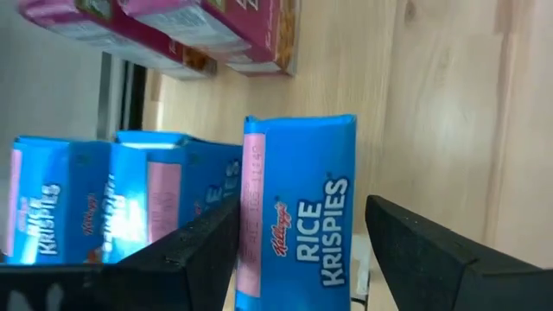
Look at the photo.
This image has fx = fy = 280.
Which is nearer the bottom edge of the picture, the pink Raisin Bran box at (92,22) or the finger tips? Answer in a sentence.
The finger tips are closer to the bottom edge than the pink Raisin Bran box at (92,22).
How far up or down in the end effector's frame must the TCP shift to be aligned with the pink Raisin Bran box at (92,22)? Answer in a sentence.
The gripper's vertical error to the pink Raisin Bran box at (92,22), expressed in its own frame, is 7.2 centimetres up.
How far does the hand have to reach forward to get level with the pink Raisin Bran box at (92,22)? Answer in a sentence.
Along the gripper's pointing direction, the pink Raisin Bran box at (92,22) lies ahead of the fingertips by 5.9 centimetres.
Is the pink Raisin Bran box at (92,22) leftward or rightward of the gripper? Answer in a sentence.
To bring the tool in line with the pink Raisin Bran box at (92,22), nudge it left.
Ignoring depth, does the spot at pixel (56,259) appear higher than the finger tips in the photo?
No.
